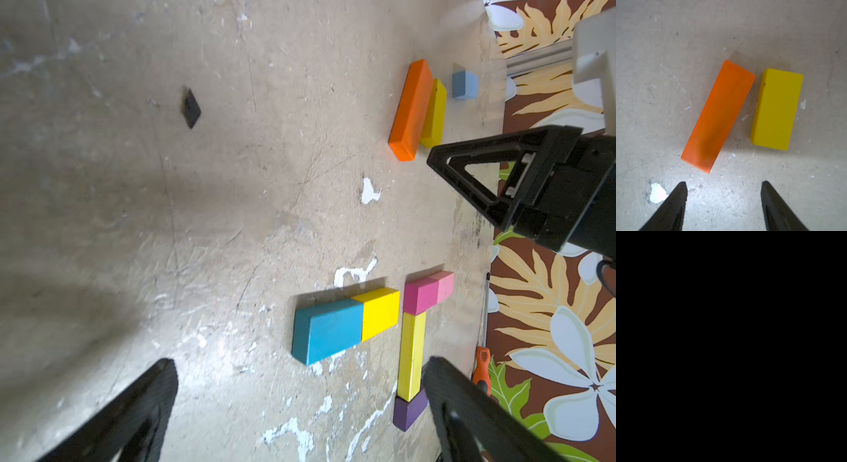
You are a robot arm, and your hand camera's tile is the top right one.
As the crow flies, the orange block at pixel (718, 116) to the yellow block at pixel (777, 109) is 4.9 cm.
The depth of the orange block at pixel (718, 116) is 11.1 cm.
Seen from the camera, the yellow block at pixel (777, 109) lies at a depth of 10.7 cm.
The yellow block at pixel (777, 109) has a width of 3.2 cm.
